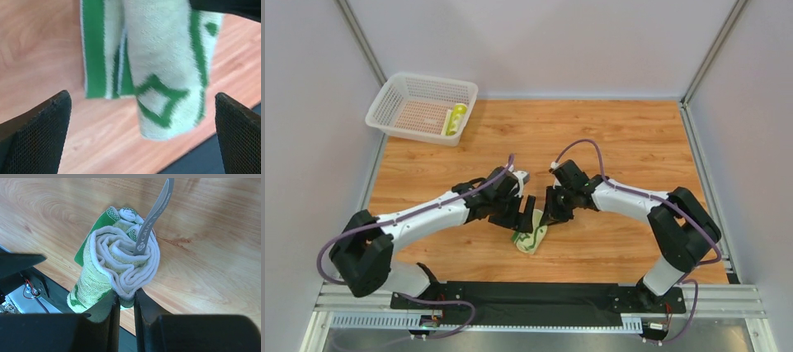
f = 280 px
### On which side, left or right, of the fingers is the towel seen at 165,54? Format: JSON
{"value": "right"}

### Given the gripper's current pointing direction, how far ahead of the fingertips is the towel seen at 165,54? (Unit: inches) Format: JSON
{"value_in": 1.0}

